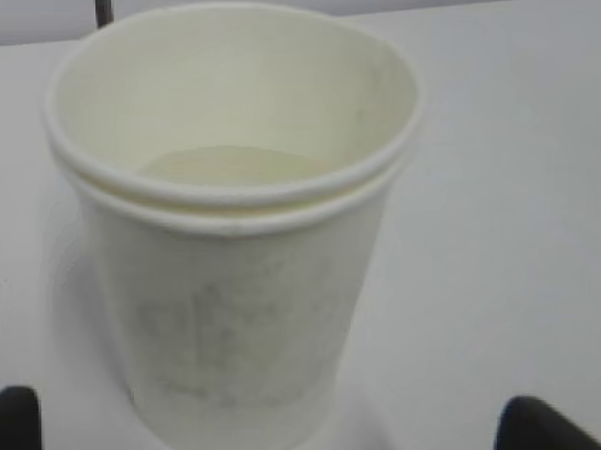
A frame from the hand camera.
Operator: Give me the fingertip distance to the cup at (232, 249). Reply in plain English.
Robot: Straight-line range from the fingertips to the cup at (232, 249): 3.4 cm.
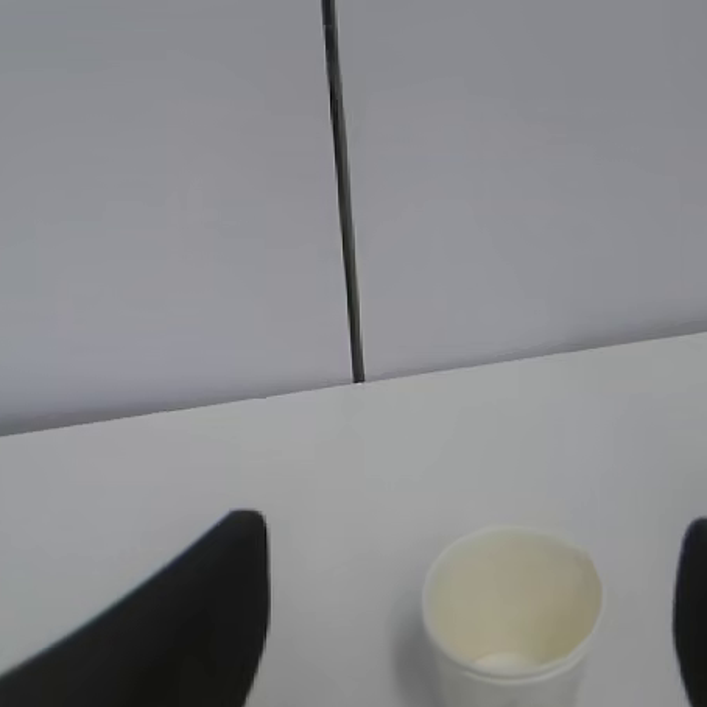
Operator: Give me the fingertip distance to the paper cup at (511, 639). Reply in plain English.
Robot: Straight-line range from the fingertips to the paper cup at (511, 639): 27.3 cm.
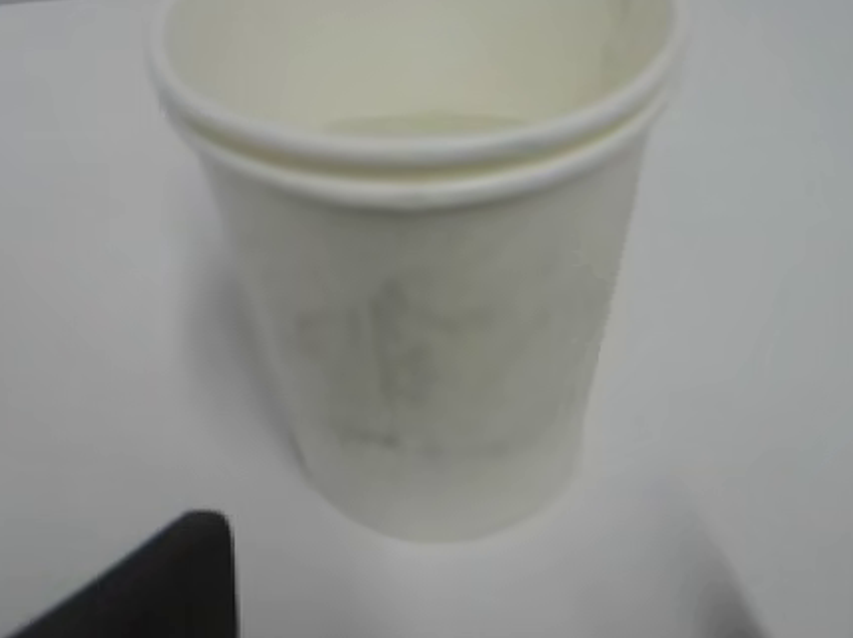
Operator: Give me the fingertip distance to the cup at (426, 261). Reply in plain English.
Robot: Straight-line range from the fingertips to the cup at (426, 261): 4.1 cm.
